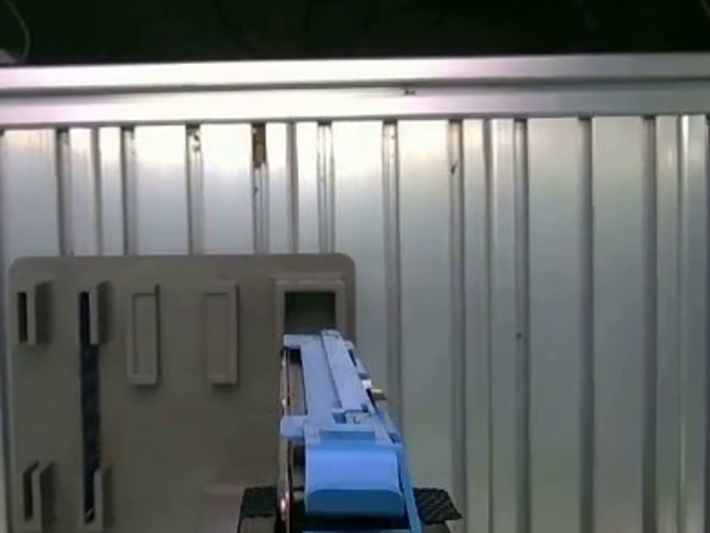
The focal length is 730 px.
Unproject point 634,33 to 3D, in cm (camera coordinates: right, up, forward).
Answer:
(49.1, 41.2, 130.1)

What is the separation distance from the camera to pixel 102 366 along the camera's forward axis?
42.6 cm

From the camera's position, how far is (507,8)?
1.27 metres

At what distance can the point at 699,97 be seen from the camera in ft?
1.50

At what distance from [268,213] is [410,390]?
14.0 centimetres

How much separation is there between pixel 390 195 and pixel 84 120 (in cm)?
19.2

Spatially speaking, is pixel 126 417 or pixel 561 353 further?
pixel 561 353

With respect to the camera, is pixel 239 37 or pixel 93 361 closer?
pixel 93 361

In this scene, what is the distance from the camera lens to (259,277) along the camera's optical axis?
0.43 metres

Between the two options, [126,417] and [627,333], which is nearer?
[126,417]

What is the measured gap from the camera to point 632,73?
1.471 feet

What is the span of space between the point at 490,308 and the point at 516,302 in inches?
0.63

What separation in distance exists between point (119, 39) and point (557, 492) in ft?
3.53

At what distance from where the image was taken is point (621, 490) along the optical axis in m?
0.47

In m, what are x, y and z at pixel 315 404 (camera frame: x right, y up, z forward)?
(-0.009, -0.033, 0.172)

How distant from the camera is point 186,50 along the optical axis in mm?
1237

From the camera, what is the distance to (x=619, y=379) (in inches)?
18.37
